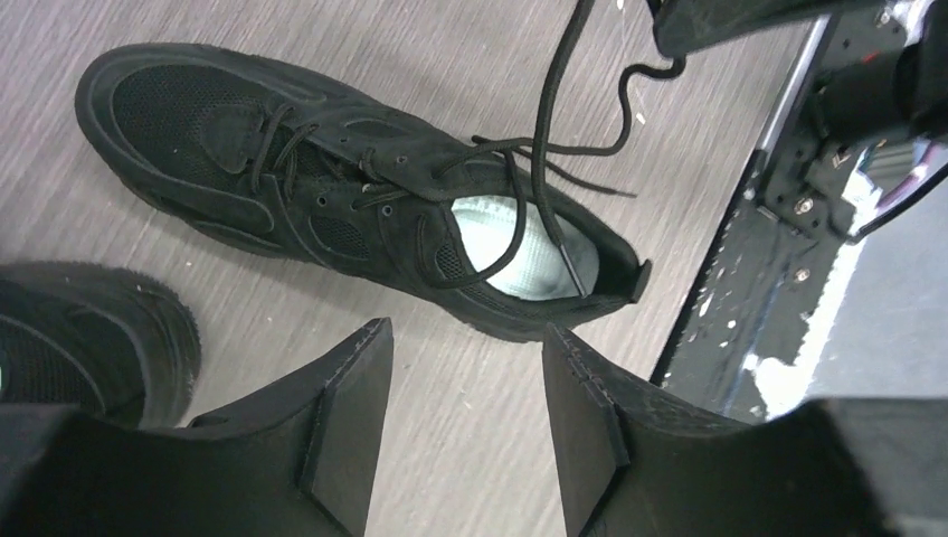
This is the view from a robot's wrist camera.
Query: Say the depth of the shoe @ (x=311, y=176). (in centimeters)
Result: 21.3 cm.
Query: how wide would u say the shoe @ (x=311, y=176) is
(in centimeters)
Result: 8.3 cm.
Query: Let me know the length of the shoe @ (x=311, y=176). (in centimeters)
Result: 25.9 cm.
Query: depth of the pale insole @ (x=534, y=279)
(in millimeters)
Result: 238 mm.
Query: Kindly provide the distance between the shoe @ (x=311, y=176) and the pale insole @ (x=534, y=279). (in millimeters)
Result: 115 mm.
